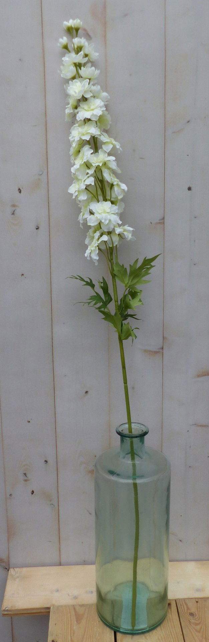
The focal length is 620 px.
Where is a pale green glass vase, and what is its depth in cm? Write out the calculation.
Location: (124, 535)
Edges: (131, 633), (135, 423)
Apparent size = sqrt((135 - 131)^2 + (633 - 423)^2) = 210 px
Real size ≈ 40.5 cm
Distance = focal length * real size / apparent size = 620 * 40.5 / 210 = 119.6 cm
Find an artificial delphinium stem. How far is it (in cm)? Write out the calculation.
Location: (104, 212)
Edges: (77, 18), (135, 621)
Apparent size = sqrt((135 - 77)^2 + (621 - 18)^2) = 606 px
Real size ≈ 109.9 cm
Distance = focal length * real size / apparent size = 620 * 109.9 / 606 = 112.4 cm
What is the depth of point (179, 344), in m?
1.301
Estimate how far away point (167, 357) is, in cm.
130.5
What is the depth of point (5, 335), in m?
1.294
